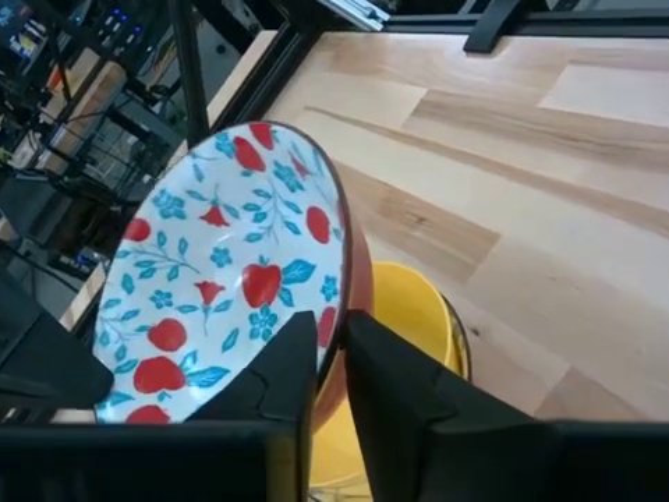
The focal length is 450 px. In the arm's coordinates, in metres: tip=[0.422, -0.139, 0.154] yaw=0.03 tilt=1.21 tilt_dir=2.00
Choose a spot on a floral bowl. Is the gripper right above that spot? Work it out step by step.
Floral bowl: pixel (243, 243)
Where the gripper would land: (580, 462)
Error right in the image ≈ -0.044 m
Error up in the image ≈ 0.059 m
Image right, in the arm's axes = (cos(yaw), sin(yaw)) = (cos(0.03), sin(0.03)) = (1.000, 0.030)
Image up, in the arm's axes = (-sin(yaw), cos(yaw)) = (-0.030, 1.000)
Move = error right × image right + error up × image up = -0.044 × (1.000, 0.030) + 0.059 × (-0.030, 1.000) = (-0.046, 0.058) m
Goal = tip + move = (0.422, -0.139) + (-0.046, 0.058) = (0.376, -0.081) m
Length of the move = √((-0.046)² + 0.058²) = 0.074 m
Lined up (within 0.02 m)? 0.074 ≥ 0.02, so no
